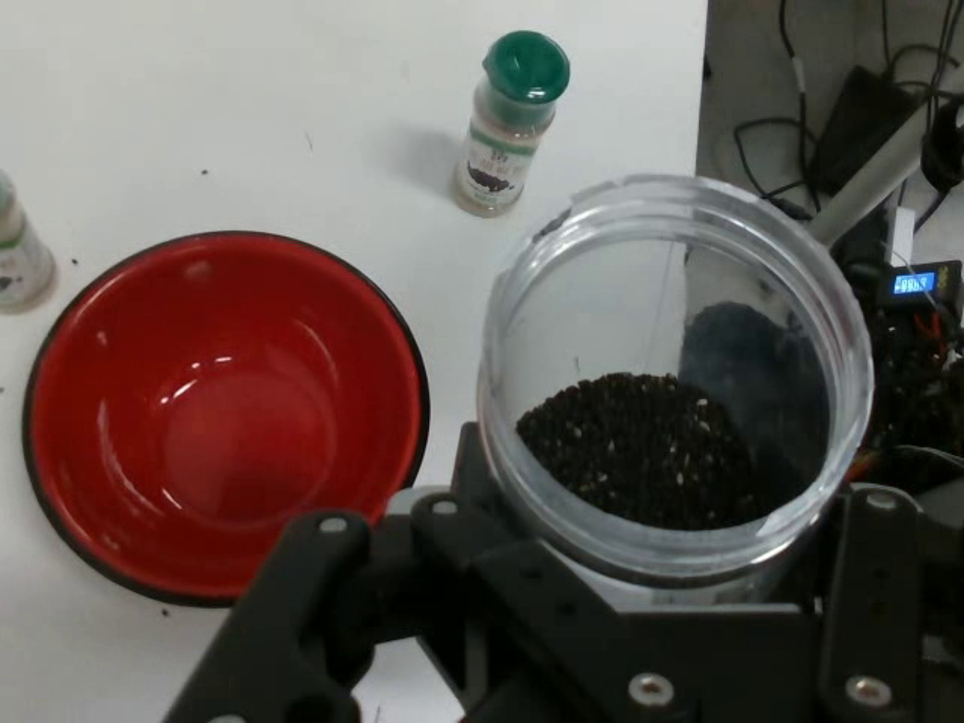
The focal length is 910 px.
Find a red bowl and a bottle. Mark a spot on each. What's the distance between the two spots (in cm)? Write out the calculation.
Red bowl: pixel (217, 407), depth ≈ 41.6 cm
Bottle: pixel (509, 124), depth ≈ 40.6 cm
Offset across the image ≈ 18.4 cm
Depth offset = 41.6 − 40.6 = 1.0 cm
Distance = √(offset across the image² + depth offset²) = √(18.4² + 1.0²) = 18.4 cm
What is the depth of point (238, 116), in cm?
47.8
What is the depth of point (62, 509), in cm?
33.9
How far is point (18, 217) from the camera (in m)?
0.37
